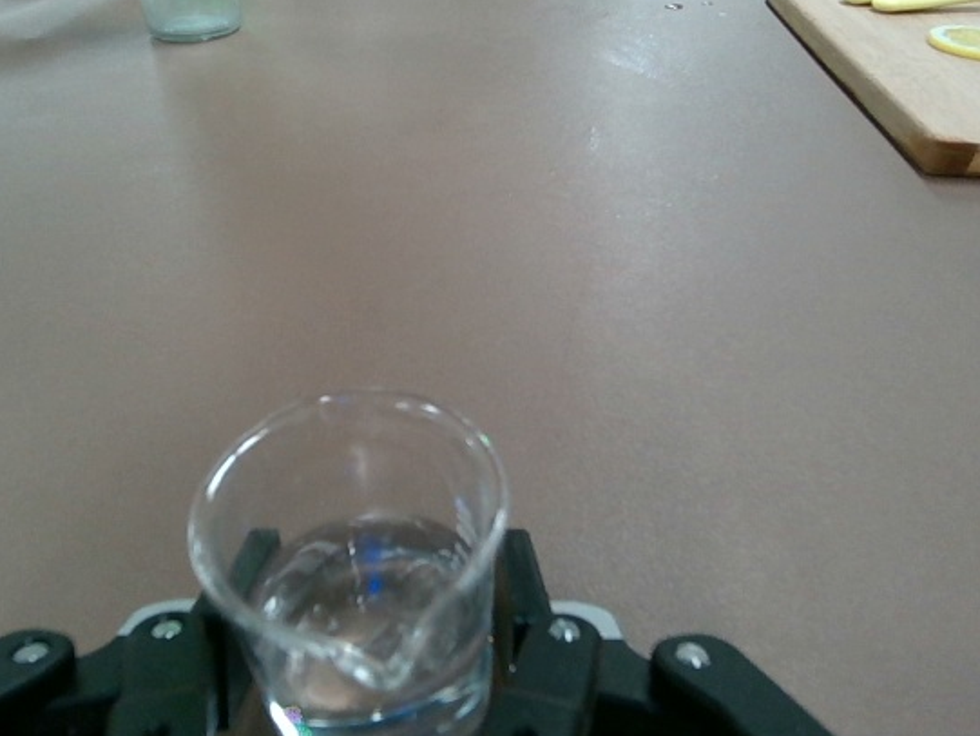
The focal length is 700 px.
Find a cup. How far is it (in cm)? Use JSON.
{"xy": [348, 522], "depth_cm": 17.0}
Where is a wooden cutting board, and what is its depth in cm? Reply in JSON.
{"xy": [941, 106], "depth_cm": 34.3}
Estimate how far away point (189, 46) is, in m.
0.505
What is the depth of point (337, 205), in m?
0.307
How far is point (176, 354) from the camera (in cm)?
22.9
